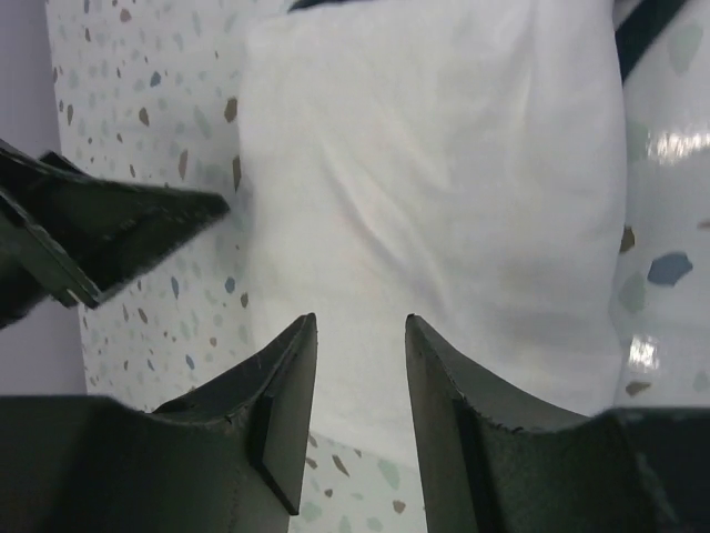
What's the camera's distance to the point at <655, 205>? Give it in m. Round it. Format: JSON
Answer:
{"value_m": 0.17}
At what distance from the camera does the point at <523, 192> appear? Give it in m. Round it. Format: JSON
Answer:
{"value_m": 0.20}
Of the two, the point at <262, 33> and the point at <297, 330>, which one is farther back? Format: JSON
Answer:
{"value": "point at <262, 33>"}
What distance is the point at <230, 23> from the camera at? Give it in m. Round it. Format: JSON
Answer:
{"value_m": 0.30}
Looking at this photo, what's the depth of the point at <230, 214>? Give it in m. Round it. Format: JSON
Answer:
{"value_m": 0.34}
